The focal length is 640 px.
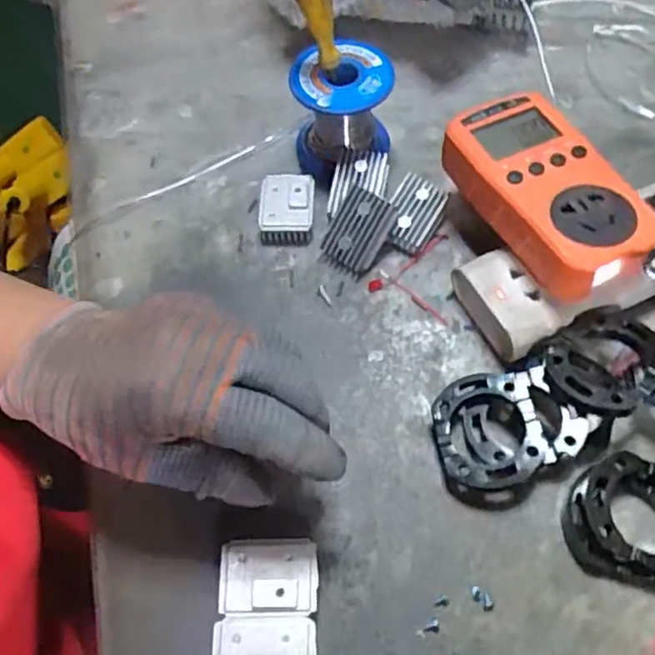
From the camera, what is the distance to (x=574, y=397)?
1.030 ft

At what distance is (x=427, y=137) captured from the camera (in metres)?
0.440

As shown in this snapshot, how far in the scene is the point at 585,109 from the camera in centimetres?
44.7

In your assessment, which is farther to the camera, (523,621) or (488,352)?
(488,352)

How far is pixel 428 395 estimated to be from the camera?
1.156 ft

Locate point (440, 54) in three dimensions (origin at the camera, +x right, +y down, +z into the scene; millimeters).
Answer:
(85, -206, 482)

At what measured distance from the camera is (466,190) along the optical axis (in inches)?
14.91

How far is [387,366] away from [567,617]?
151mm

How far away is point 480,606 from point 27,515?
22.0 centimetres

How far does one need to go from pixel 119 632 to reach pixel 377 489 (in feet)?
0.458

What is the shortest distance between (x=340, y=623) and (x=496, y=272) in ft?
0.654

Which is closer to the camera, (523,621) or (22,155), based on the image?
(523,621)

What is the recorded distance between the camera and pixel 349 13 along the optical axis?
46.7 cm

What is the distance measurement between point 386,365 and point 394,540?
3.80 inches

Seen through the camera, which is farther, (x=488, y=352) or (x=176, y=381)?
(x=488, y=352)

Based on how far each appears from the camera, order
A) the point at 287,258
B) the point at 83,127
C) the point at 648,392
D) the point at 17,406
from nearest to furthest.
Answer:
the point at 17,406 < the point at 648,392 < the point at 287,258 < the point at 83,127

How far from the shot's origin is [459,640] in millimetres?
291

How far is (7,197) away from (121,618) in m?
0.622

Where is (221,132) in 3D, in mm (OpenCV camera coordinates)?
(-76, -138, 453)

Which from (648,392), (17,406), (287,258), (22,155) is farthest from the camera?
(22,155)

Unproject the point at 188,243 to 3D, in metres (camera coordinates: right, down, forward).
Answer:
(-0.089, -0.053, 0.407)

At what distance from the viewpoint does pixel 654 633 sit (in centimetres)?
29.1

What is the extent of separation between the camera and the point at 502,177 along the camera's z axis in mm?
345
